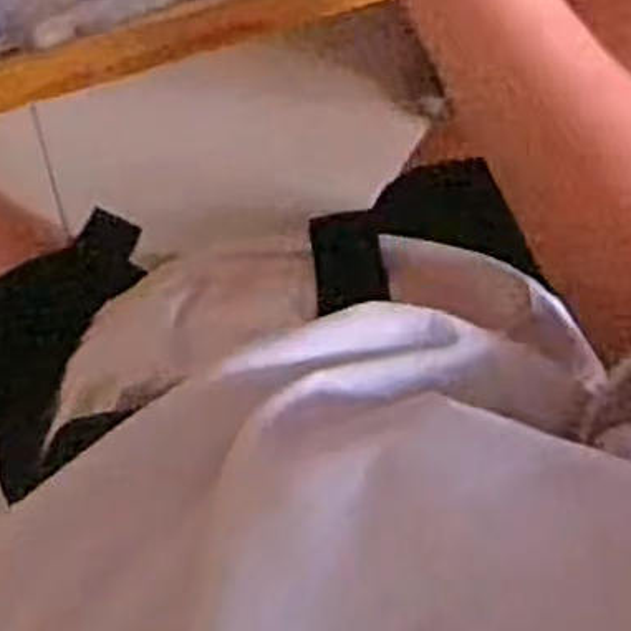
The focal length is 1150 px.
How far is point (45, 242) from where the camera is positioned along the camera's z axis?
0.655 metres

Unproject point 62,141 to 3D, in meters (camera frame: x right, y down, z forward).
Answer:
(-0.228, -0.156, 1.013)

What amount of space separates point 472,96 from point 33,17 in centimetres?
22.4

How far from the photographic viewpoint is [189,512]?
0.334m

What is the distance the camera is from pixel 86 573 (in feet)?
1.067

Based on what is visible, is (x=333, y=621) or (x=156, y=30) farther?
(x=156, y=30)

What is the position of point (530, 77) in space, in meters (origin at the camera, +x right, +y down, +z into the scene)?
(0.090, -0.101, 0.486)

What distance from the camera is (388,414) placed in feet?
1.161

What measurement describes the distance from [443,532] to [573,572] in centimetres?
3.3

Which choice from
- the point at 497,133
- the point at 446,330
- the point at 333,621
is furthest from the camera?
the point at 497,133

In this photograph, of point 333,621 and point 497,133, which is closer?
point 333,621

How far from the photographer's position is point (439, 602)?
0.983ft

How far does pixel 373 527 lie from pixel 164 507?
66 mm

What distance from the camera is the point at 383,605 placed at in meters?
0.298

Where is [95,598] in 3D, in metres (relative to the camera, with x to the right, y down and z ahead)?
(-0.059, 0.075, 0.316)

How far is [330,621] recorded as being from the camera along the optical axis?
0.293 m

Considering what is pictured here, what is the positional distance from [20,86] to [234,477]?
0.904 feet

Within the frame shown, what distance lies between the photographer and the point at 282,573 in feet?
0.991

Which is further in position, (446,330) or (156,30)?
(156,30)

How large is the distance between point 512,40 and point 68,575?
287mm

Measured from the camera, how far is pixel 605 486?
321 mm

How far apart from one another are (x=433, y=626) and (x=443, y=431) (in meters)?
0.064

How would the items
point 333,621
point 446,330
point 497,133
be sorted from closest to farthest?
point 333,621, point 446,330, point 497,133
